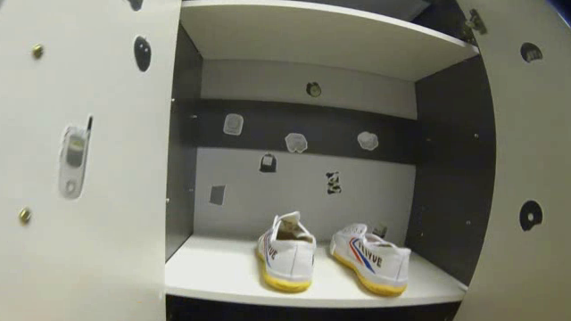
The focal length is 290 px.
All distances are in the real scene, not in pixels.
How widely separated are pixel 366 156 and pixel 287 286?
0.393 meters

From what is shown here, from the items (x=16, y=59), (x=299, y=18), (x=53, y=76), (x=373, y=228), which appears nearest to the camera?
(x=16, y=59)

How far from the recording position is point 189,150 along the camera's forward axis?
516 millimetres

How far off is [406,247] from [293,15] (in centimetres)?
57.8

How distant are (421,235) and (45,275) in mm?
628

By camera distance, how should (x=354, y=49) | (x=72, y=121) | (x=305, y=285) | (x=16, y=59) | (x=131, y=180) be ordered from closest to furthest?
1. (x=16, y=59)
2. (x=72, y=121)
3. (x=131, y=180)
4. (x=305, y=285)
5. (x=354, y=49)

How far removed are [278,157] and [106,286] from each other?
18.45 inches

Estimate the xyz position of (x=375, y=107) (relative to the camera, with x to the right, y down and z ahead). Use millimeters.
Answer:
(210, -142, 628)

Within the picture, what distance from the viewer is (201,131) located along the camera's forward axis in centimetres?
59.0

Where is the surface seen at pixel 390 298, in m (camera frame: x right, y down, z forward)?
(0.153, 0.193, 0.322)

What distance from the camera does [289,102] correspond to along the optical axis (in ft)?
2.005

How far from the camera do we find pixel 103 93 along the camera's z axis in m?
0.163

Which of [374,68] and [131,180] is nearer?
[131,180]

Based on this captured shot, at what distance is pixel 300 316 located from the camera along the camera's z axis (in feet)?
1.772

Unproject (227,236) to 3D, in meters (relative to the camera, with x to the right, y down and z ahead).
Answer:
(-0.119, 0.180, 0.564)

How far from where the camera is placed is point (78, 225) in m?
0.135

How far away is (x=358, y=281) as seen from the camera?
1.233 ft

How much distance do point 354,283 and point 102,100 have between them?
0.395m

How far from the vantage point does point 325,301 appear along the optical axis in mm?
309

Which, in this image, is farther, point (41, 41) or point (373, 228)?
point (373, 228)

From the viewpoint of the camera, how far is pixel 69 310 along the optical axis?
112mm

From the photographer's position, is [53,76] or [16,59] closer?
[16,59]

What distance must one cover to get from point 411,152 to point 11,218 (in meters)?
0.694
